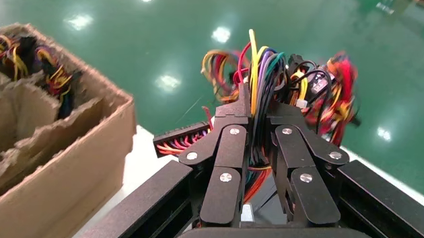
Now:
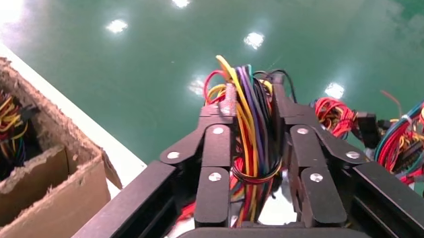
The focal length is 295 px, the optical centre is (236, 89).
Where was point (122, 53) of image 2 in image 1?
[98, 45]
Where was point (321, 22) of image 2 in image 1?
[284, 16]
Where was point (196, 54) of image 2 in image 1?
[169, 45]
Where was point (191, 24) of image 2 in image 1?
[163, 17]
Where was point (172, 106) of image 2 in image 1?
[150, 93]
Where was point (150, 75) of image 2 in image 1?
[127, 65]
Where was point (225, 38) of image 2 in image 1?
[195, 32]
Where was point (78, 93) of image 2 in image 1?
hidden
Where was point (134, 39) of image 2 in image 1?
[109, 31]
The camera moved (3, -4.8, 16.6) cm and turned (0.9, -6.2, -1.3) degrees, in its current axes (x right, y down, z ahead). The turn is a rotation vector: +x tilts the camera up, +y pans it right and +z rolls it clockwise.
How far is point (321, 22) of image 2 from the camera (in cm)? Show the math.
Same point in image 1: (284, 16)
Lens distortion: small
With the camera's turn undone = (284, 16) rotated by (-0.9, 6.2, 1.3) degrees = (319, 21)
Parallax in x = 319 - 321 = -2 px, too small to triangulate
Depth ≈ 264.1 cm
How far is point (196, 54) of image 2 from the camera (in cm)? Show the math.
Same point in image 1: (169, 45)
Lens distortion: small
With the camera's turn undone = (169, 45) rotated by (-0.9, 6.2, 1.3) degrees = (203, 49)
Parallax in x = 203 - 196 = 7 px, too small to triangulate
Depth ≈ 190.6 cm
